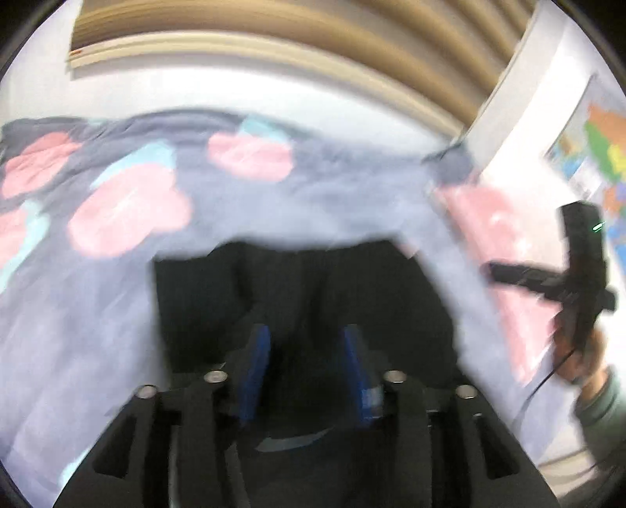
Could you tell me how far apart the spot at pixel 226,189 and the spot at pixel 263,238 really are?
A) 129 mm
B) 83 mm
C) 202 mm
A
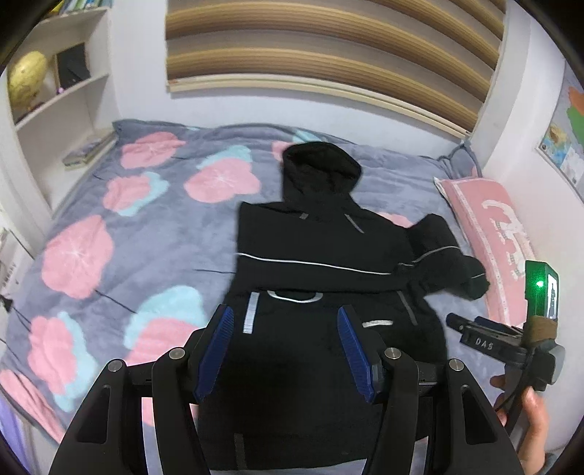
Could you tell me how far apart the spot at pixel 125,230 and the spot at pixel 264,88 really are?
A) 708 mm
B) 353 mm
A
